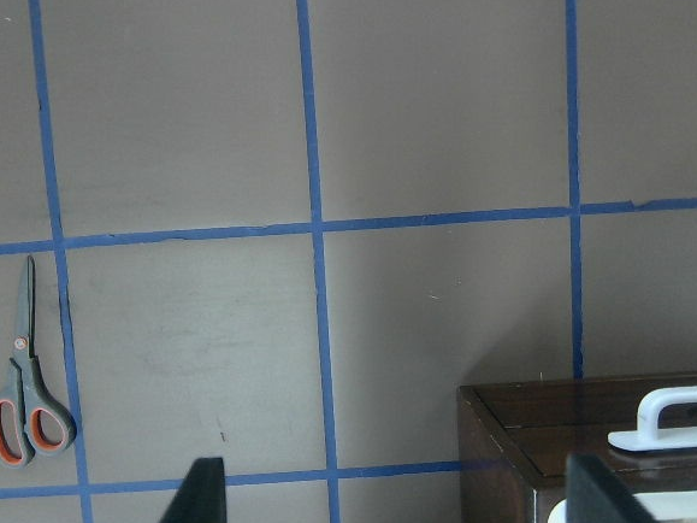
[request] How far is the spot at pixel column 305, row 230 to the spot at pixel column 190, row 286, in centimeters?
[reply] around 12.0 cm
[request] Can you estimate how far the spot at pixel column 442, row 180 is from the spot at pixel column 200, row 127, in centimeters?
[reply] around 22.9 cm
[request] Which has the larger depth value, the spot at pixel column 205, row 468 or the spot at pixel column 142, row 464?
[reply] the spot at pixel column 142, row 464
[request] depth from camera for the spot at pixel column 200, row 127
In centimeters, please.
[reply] around 51.5 cm
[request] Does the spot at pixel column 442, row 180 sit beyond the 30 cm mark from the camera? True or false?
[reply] true
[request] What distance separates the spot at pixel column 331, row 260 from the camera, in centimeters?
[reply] around 52.4 cm
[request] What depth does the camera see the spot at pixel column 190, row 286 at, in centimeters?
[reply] around 52.6 cm
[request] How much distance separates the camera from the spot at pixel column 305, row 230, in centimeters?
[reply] around 52.2 cm
